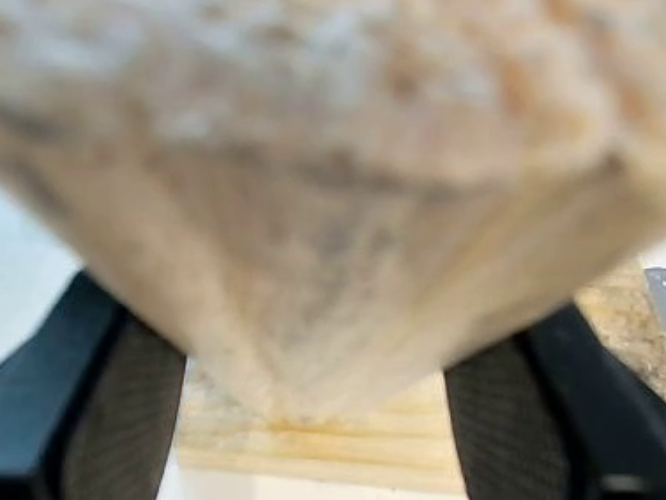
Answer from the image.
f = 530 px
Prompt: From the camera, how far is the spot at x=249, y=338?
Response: 6.8 cm

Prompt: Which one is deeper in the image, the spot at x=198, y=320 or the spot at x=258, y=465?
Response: the spot at x=258, y=465

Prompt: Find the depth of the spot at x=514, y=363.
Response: 6.7 cm

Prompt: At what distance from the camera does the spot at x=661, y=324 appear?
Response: 27.8 cm

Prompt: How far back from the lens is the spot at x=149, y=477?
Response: 7.4 cm

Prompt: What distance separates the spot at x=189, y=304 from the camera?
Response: 6.2 cm

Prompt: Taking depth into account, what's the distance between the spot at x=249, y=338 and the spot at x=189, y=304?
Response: 1.0 cm

